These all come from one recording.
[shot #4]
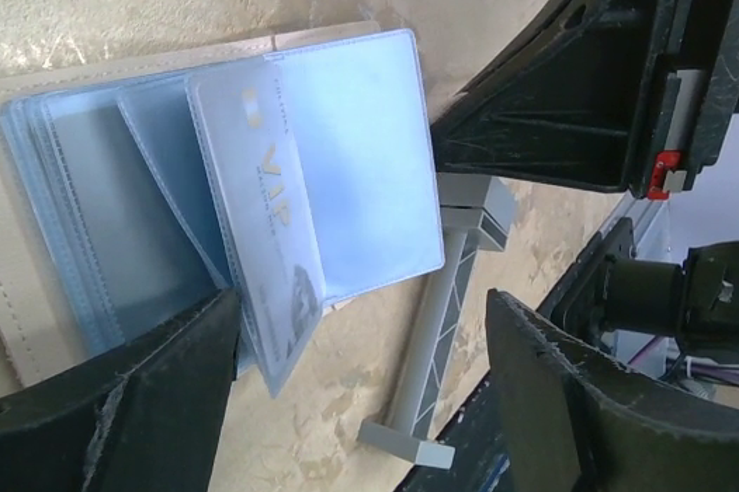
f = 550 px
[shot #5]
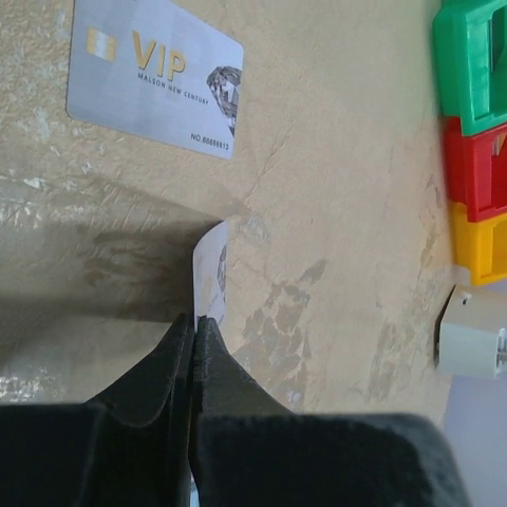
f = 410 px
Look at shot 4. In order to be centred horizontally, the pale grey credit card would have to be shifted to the right.
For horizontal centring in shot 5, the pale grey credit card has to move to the right.
